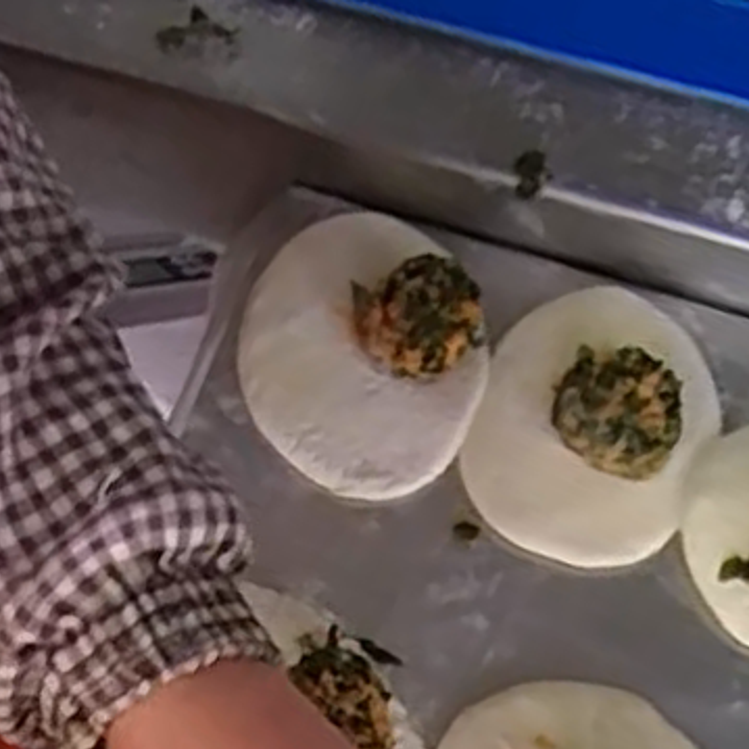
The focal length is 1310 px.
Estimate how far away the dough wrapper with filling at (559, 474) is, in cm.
44.8
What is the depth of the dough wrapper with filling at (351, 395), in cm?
46.1
